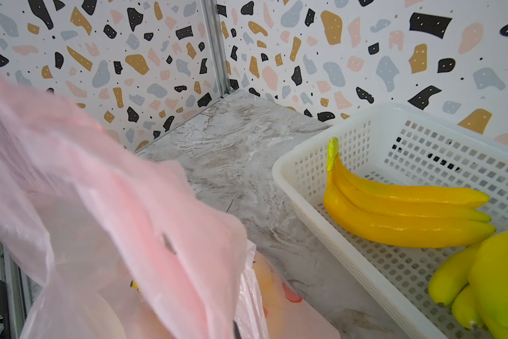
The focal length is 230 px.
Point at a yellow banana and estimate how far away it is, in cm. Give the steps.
Location: (449, 280)
Edge pixels: (433, 300), (478, 243)
Span in the image = √((478 − 433)² + (300 − 243)²) = 73 px
True span ≈ 8.6 cm
Distance = focal length × true span ÷ span in the image = 230 × 8.6 ÷ 73 = 27.1 cm
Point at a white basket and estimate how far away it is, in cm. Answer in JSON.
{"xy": [399, 146], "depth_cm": 39.5}
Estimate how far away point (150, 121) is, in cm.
71.0
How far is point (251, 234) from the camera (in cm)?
40.8
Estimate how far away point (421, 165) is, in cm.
37.3
